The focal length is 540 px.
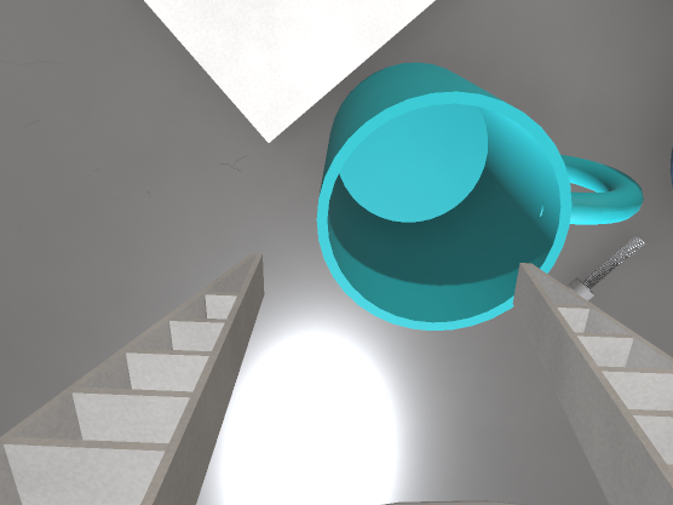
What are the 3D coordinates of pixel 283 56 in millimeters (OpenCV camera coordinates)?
(-21, -77, 213)

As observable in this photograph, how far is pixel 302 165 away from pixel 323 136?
1.6 cm

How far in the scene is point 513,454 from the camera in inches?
11.98

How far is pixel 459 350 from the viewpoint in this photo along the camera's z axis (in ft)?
0.910

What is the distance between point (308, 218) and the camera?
0.250 metres

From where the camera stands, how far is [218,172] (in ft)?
0.796

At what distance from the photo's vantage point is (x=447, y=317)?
16.7 centimetres

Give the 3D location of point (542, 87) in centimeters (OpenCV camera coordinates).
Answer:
(8.6, -6.8, 22.5)

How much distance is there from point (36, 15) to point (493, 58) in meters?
0.184

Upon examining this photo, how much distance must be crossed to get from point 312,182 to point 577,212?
118mm

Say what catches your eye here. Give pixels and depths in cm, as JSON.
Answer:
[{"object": "bolt", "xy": [604, 269], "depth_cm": 24.8}, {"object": "mug", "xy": [448, 198], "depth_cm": 24.1}]

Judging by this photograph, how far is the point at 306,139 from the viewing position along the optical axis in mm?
236

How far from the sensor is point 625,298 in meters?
0.263

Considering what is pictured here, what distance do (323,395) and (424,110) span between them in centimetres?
15.7

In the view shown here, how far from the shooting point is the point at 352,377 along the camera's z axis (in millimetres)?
286
